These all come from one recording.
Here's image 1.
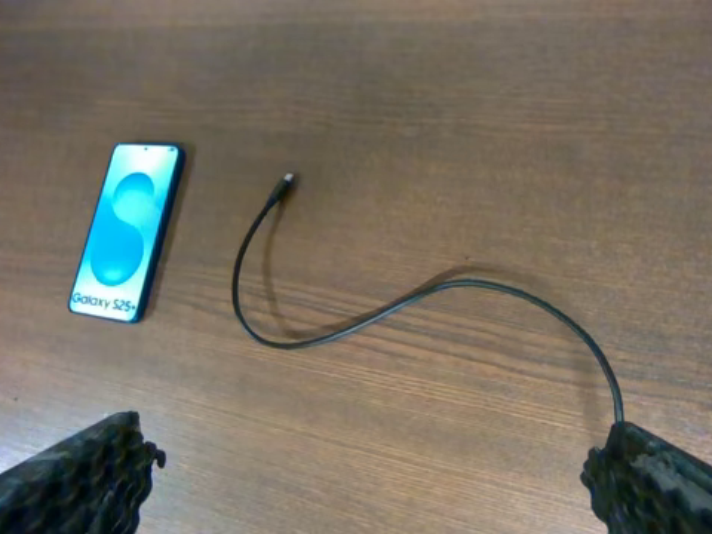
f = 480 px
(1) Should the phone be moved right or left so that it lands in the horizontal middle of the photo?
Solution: Right
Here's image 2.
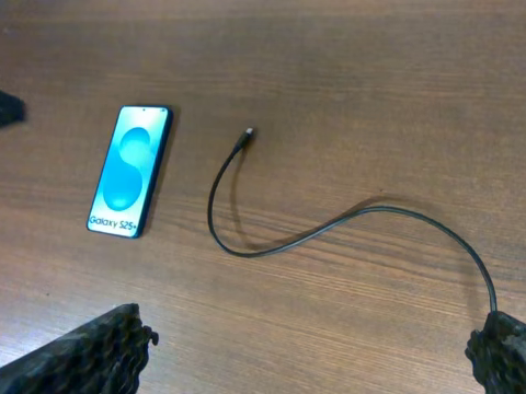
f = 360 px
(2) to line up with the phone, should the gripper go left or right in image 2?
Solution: Left
